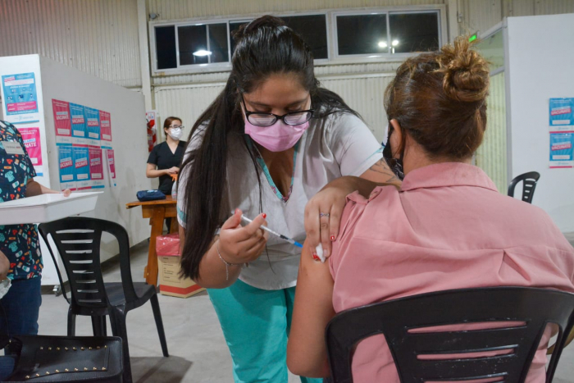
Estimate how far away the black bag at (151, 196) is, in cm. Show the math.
Endpoints: (136, 196), (165, 194)
True span ≈ 25.2 cm
Span in the image = √((165 - 136)² + (196 - 194)²) = 29 px
Focal length ≈ 430 px
Depth = focal length · true span / span in the image = 430 · 25.2 / 29 = 373.7 cm
